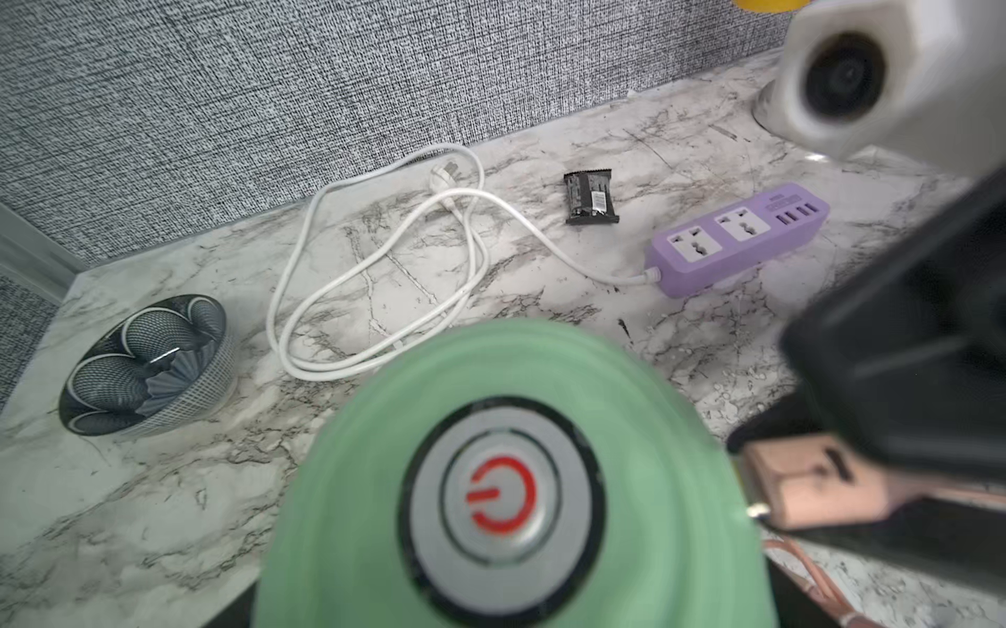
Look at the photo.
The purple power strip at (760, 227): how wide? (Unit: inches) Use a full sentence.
For the purple power strip at (760, 227), the width is 2.1 in.

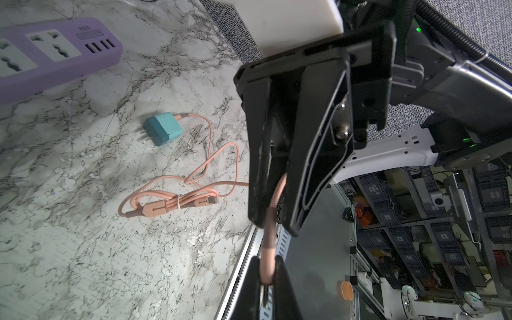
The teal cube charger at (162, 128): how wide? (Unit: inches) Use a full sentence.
For the teal cube charger at (162, 128), the width is 1.9 in.

